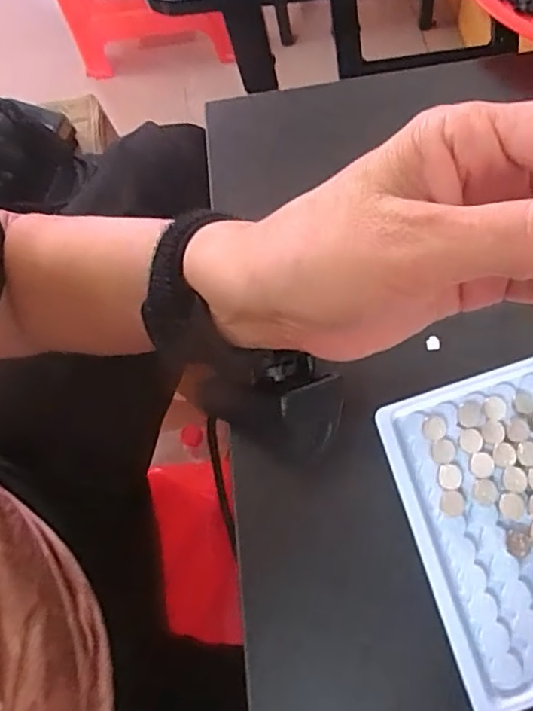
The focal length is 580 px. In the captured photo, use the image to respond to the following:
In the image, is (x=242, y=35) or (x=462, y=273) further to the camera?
(x=242, y=35)

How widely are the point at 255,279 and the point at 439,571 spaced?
17.0 centimetres

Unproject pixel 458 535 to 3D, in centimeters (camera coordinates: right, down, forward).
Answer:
(8.9, 7.9, 26.6)

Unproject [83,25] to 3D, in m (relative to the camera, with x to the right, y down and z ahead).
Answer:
(-0.395, -0.737, 1.259)

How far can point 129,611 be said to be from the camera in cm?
51.1

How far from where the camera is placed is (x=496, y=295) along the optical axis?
0.616 feet

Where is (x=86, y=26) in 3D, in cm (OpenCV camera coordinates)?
(-38.9, -73.5, 126.0)

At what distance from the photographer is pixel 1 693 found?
0.296 meters

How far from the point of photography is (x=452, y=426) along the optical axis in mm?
278

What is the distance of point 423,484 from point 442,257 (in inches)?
6.31

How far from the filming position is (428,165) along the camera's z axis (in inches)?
6.07

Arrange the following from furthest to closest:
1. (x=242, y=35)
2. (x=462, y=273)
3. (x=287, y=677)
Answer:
1. (x=287, y=677)
2. (x=242, y=35)
3. (x=462, y=273)

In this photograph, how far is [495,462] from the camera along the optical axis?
0.871 feet

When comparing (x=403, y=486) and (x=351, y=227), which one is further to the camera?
(x=403, y=486)

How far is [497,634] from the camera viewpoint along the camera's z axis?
0.252m

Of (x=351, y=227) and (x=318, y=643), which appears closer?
(x=351, y=227)

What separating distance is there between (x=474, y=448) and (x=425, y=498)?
33 millimetres

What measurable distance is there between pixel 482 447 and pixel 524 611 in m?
0.069

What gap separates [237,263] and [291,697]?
0.455m

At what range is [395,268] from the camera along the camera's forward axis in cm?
14.8

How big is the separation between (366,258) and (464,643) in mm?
189

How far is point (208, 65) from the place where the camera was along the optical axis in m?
1.294

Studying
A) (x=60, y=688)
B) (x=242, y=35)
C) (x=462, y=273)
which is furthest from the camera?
(x=242, y=35)
